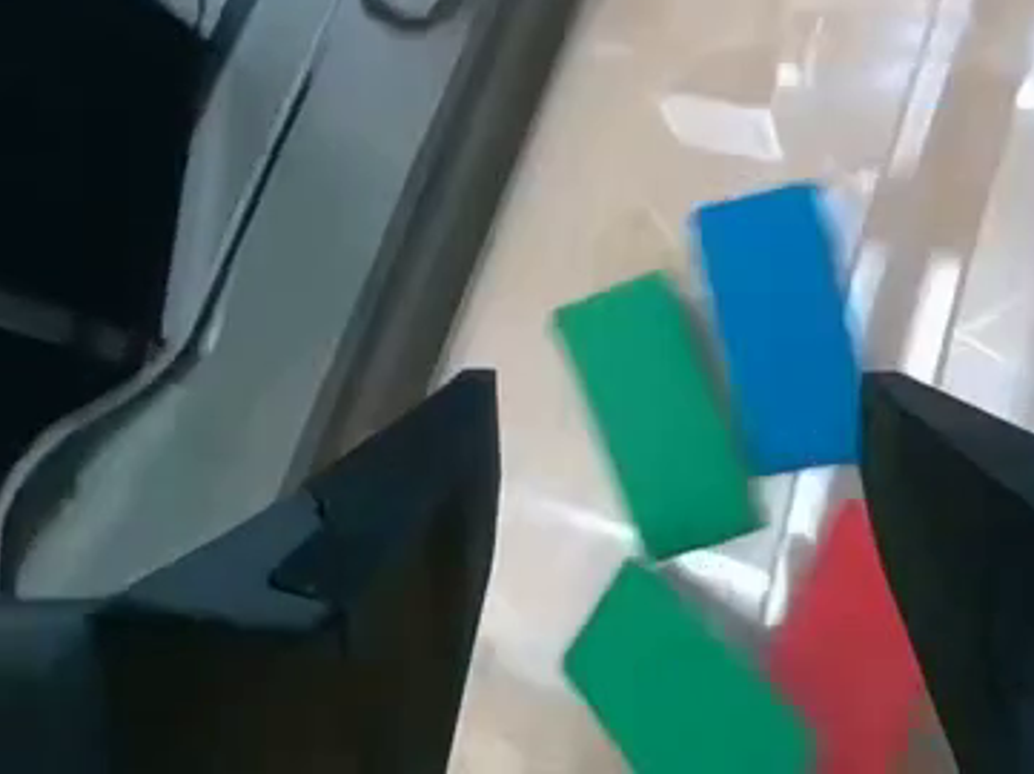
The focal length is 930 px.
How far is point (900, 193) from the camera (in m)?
0.233
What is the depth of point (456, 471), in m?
0.082
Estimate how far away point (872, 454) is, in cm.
10.2
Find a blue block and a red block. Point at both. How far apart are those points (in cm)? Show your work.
Blue block: pixel (763, 233), depth ≈ 21.5 cm
Red block: pixel (837, 657), depth ≈ 19.4 cm
Offset across the image ≈ 9.1 cm
Depth offset = 21.5 − 19.4 = 2.1 cm
Distance = √(offset across the image² + depth offset²) = √(9.1² + 2.1²) = 9.3 cm
